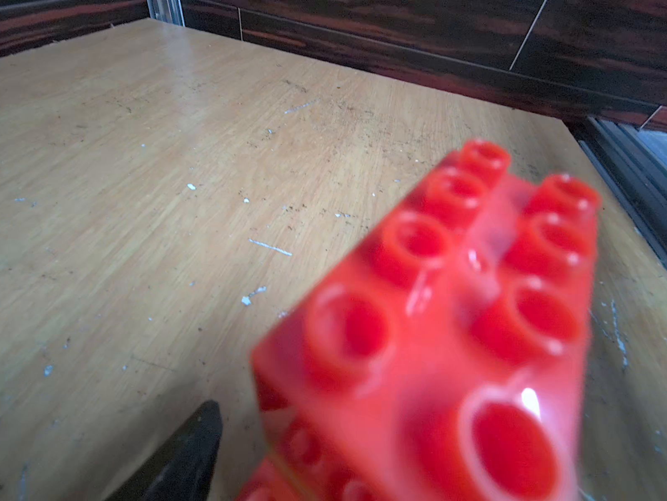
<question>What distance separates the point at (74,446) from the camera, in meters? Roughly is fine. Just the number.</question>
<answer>0.11</answer>
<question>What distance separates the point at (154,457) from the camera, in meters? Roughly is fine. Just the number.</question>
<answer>0.07</answer>
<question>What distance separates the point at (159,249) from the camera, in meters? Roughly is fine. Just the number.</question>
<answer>0.17</answer>
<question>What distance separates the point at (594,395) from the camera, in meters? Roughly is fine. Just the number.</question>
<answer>0.16</answer>
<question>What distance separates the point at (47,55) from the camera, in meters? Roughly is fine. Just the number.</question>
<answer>0.32</answer>
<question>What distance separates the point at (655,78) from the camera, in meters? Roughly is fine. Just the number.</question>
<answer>0.41</answer>
